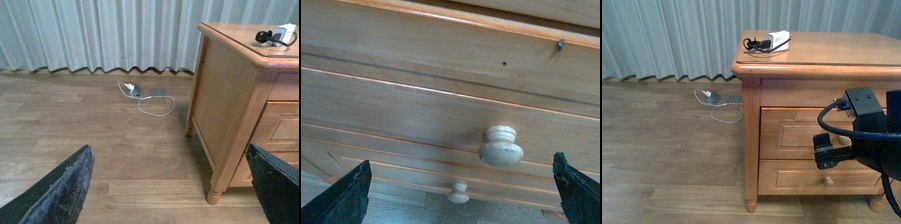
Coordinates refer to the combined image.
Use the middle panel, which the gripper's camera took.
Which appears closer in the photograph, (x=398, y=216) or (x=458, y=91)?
(x=458, y=91)

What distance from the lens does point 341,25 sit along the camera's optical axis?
0.076m

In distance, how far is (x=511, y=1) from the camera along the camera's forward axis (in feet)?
0.211

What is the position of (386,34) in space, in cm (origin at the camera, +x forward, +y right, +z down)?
(7.8, -2.3, -2.7)

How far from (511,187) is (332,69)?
213mm

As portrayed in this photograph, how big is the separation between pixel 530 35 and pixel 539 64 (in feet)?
0.045

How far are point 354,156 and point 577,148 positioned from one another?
0.189m

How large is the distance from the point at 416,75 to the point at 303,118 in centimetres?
10.4

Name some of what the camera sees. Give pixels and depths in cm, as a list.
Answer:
- knob (502, 146): 11.5 cm

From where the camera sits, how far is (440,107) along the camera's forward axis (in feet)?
0.375

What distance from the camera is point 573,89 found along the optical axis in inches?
3.62

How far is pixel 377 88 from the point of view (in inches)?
4.19

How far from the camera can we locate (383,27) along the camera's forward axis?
7.6 cm

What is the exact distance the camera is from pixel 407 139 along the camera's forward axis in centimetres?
15.7

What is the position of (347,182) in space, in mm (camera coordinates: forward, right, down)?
(80, -38, 26)

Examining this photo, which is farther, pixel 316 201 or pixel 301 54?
pixel 301 54

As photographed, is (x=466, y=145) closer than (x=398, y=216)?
Yes

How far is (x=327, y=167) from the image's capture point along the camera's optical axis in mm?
273
